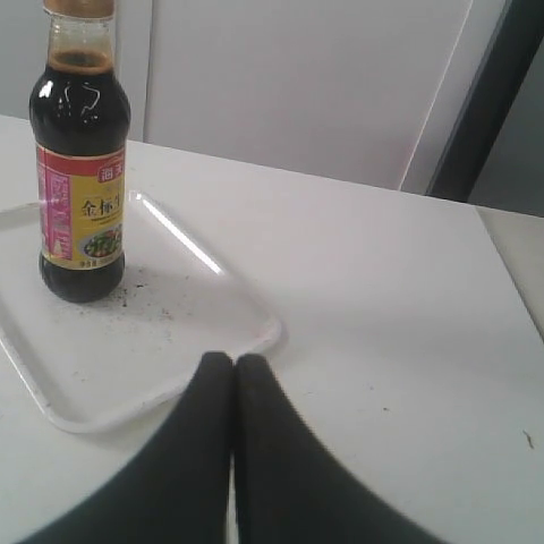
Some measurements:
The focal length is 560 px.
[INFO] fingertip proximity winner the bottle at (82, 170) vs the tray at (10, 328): the bottle
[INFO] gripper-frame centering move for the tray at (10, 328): left: 16.1 cm; down: 12.8 cm
